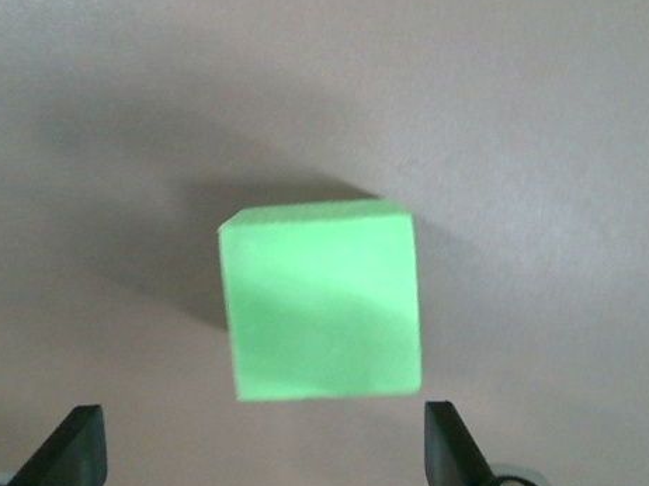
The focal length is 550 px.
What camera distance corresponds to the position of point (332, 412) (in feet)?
0.831

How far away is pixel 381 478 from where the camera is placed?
0.260 metres

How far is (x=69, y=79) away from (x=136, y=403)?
148mm

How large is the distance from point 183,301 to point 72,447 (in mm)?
117

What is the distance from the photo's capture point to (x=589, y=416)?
0.256 metres

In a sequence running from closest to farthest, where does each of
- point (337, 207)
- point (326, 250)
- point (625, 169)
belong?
point (326, 250) → point (337, 207) → point (625, 169)

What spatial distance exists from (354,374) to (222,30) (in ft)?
0.483

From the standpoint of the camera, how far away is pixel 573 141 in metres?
0.232

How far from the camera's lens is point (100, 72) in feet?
0.732

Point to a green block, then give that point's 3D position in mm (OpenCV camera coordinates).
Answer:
[322,298], at (-1, 17, 175)

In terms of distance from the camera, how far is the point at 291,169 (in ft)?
0.762

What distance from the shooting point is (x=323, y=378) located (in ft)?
0.590

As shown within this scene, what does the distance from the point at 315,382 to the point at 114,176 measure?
0.126m

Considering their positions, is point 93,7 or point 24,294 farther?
point 24,294

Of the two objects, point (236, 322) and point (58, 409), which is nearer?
point (236, 322)

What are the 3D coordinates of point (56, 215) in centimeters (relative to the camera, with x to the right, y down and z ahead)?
(-11.8, -1.2, 23.4)

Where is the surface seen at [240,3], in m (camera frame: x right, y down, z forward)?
(-0.035, -0.100, 0.219)

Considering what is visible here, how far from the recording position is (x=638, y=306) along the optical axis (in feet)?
0.809
